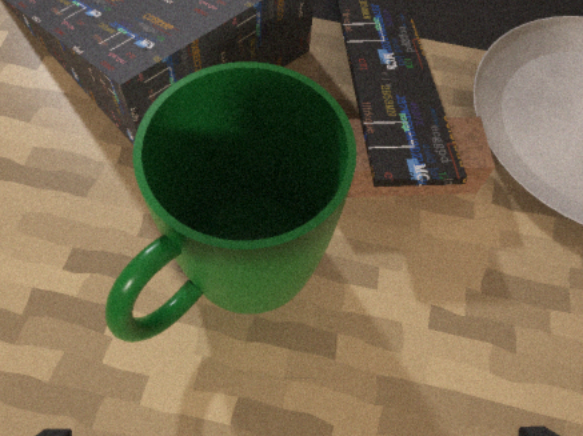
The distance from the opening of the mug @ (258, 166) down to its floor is 0.098 meters.
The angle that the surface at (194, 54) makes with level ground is 90°.
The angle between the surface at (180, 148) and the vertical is 3°.
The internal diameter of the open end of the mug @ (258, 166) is 0.076 meters.
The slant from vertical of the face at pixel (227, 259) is 1°.
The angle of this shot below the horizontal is 64°.
